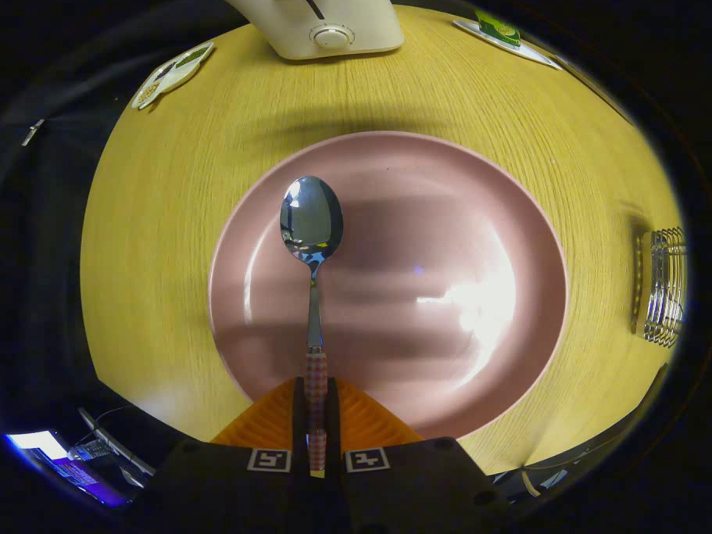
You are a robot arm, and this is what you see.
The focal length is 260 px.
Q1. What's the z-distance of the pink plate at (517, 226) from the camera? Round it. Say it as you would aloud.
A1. Five inches

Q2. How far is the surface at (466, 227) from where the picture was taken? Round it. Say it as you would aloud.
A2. Six inches

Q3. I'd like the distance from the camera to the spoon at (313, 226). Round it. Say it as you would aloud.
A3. Six inches

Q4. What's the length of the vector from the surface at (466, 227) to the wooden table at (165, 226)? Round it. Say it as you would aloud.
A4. Ten inches

